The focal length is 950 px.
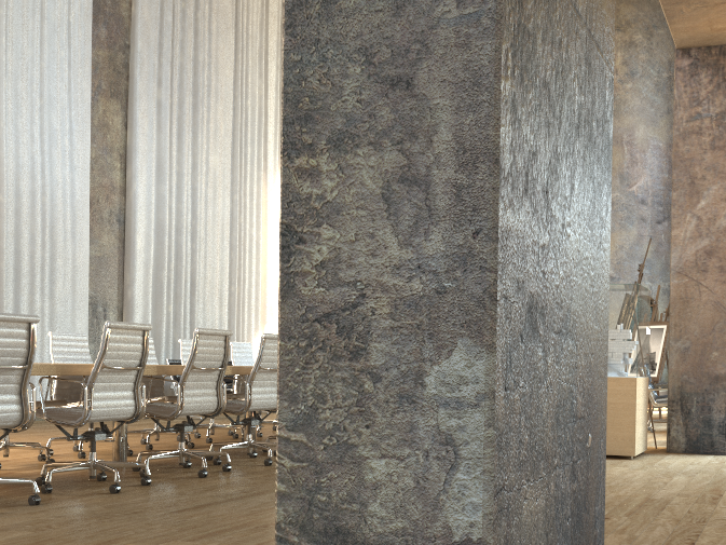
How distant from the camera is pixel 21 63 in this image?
12321 mm

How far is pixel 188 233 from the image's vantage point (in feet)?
50.4

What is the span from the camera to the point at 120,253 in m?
14.1

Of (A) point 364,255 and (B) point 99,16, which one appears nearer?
(A) point 364,255

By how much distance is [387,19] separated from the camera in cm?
183

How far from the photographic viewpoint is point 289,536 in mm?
1812

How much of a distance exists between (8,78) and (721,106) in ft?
27.3

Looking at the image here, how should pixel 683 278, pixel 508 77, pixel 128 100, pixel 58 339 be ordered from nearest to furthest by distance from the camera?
pixel 508 77 → pixel 58 339 → pixel 683 278 → pixel 128 100

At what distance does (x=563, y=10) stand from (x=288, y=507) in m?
1.25

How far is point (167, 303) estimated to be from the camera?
14.7m

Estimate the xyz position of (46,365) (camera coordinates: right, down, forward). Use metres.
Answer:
(-1.81, 0.54, 5.55)

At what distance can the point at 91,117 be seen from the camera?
13677 millimetres

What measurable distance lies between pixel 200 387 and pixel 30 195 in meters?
6.59

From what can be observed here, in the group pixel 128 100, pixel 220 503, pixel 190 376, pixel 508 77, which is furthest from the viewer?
pixel 128 100

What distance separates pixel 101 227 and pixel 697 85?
8360 millimetres

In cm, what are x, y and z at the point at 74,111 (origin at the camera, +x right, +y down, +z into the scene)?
(-378, -208, 1314)

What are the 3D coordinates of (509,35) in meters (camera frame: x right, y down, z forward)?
(0.27, -0.43, 1.78)

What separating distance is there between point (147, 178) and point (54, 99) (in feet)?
6.55

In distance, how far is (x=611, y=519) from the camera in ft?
15.7

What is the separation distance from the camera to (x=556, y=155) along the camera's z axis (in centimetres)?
211

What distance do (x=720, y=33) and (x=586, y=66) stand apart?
7052 mm

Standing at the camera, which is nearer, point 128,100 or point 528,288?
point 528,288

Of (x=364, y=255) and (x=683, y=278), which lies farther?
(x=683, y=278)
